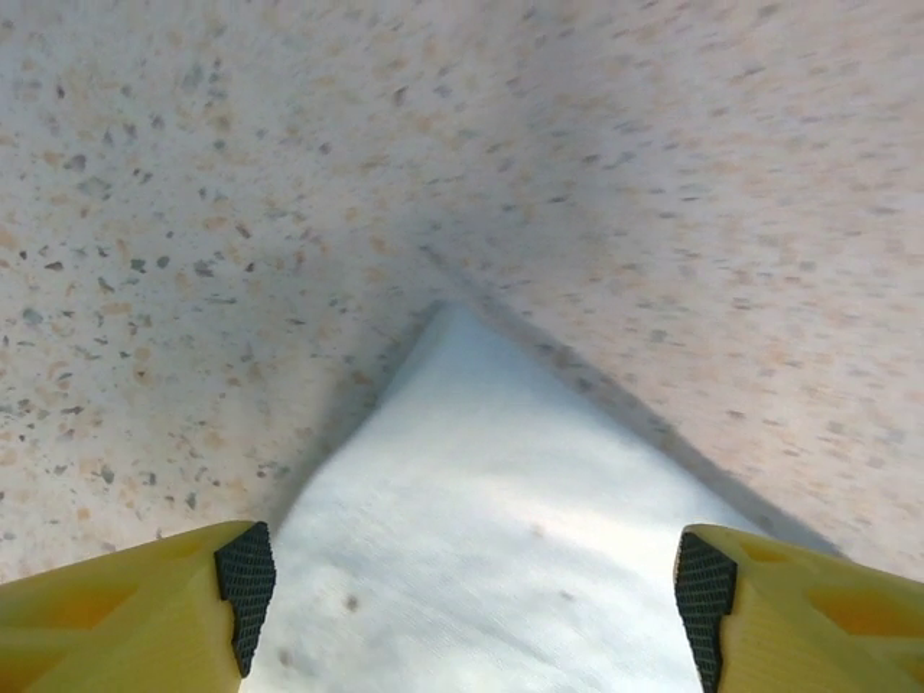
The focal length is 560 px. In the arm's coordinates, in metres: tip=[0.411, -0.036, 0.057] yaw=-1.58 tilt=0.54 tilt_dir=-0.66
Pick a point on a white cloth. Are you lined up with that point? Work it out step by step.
White cloth: pixel (482, 545)
Where the gripper would land: (407, 480)
Error right in the picture ≈ 0.019 m
Error up in the picture ≈ -0.018 m
Picture right, in the arm's axes = (cos(yaw), sin(yaw)) = (cos(-1.58), sin(-1.58)) = (-0.009, -1.000)
Picture up, in the arm's axes = (-sin(yaw), cos(yaw)) = (1.000, -0.009)
Move = error right × picture right + error up × picture up = 0.019 × (-0.009, -1.000) + (-0.018) × (1.000, -0.009) = (-0.018, -0.019) m
Goal = tip + move = (0.411, -0.036) + (-0.018, -0.019) = (0.393, -0.055) m
Length of the move = √((-0.018)² + (-0.019)²) = 0.026 m
Lined up (within 0.02 m)? 0.026 ≥ 0.02, so no
